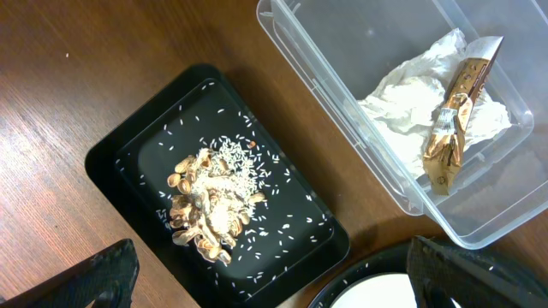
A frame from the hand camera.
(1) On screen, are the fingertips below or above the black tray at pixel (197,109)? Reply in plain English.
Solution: The fingertips appear below the black tray at pixel (197,109) in the image.
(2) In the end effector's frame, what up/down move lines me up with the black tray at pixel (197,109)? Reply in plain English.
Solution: The up/down offset of the black tray at pixel (197,109) from the tool axis, in the tool frame, is 1.0 inches down.
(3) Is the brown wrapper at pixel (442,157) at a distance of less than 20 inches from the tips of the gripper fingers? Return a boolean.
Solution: true
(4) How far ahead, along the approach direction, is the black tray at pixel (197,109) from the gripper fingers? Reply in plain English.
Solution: Counting only the direction the gripper points, the black tray at pixel (197,109) is ahead of the jaw tips by 9.9 inches.
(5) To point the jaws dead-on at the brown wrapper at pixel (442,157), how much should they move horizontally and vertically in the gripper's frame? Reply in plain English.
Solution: The alignment correction needed for the brown wrapper at pixel (442,157) in the tool frame is 7.2 inches right and 2.5 inches down.
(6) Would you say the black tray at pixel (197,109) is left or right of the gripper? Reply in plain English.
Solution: To center on the black tray at pixel (197,109), the arm must translate left.
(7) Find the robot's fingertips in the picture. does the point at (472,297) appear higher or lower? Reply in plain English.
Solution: In the picture, the point at (472,297) appears lower than the robot's fingertips.
